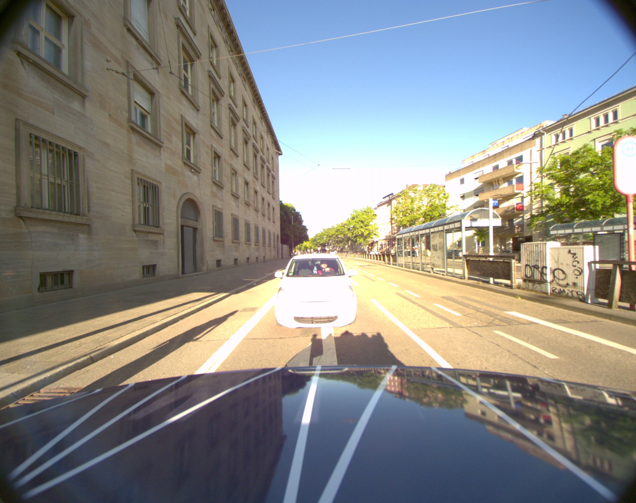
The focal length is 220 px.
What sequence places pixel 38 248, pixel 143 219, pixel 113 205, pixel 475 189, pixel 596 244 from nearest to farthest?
pixel 38 248
pixel 113 205
pixel 143 219
pixel 596 244
pixel 475 189

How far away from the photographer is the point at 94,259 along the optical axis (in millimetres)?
7384

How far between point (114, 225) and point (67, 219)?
1.54m

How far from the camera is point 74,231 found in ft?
22.2

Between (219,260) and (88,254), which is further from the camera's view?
(219,260)

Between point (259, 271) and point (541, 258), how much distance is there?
1588cm

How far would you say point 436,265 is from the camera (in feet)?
38.4

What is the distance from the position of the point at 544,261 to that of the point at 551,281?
1.83 ft

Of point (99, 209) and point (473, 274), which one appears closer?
point (99, 209)

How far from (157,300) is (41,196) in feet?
13.3

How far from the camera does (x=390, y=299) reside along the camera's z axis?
295 inches

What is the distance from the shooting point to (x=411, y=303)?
6709 mm

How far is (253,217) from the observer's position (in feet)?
81.9

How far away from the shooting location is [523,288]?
6.73m

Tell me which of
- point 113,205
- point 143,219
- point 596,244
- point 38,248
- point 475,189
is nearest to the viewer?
point 38,248

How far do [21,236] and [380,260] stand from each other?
2232 centimetres

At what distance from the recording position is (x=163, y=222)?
10684 millimetres

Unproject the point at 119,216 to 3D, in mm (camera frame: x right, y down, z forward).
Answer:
(-7441, -1383, 8334)

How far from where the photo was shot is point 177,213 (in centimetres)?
1156

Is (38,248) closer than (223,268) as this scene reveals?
Yes

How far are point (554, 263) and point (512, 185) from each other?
32.7m

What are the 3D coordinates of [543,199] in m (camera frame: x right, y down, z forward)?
(23.17, -5.67, 23.10)

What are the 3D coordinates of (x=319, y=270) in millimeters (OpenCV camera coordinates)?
(13, 432, 5889)
